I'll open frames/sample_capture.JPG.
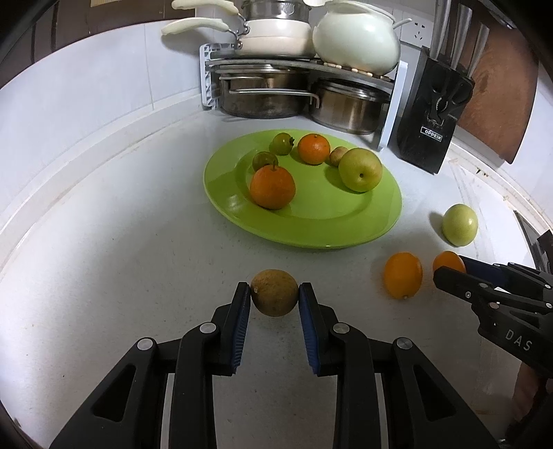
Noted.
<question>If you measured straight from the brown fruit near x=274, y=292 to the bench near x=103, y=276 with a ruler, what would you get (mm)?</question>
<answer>approx. 156 mm</answer>
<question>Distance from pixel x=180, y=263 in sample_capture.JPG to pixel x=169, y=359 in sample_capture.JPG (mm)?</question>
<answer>approx. 107 mm</answer>
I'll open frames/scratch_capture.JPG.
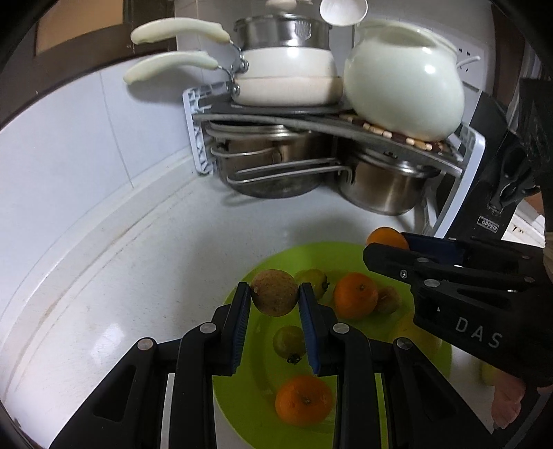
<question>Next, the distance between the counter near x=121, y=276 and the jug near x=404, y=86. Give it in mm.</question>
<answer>approx. 380 mm</answer>
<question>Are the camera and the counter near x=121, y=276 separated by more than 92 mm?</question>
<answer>yep</answer>
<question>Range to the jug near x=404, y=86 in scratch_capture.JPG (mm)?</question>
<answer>approx. 134 mm</answer>
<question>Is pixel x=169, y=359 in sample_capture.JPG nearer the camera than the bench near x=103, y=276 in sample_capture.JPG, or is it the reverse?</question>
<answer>pixel x=169, y=359 in sample_capture.JPG</answer>
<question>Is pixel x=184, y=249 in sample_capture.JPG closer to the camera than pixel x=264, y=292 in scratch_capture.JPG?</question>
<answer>nope</answer>
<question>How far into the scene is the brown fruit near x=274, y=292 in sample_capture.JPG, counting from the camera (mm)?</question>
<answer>approx. 110 mm</answer>
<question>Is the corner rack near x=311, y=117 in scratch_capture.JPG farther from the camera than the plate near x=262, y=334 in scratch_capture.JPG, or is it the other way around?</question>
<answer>the corner rack</answer>
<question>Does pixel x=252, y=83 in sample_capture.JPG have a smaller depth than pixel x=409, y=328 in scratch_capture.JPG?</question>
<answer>nope</answer>
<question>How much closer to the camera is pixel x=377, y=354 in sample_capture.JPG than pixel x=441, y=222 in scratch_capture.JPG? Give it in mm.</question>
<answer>129 mm</answer>
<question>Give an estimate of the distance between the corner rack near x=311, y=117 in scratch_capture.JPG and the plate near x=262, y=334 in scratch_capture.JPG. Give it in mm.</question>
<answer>approx. 236 mm</answer>
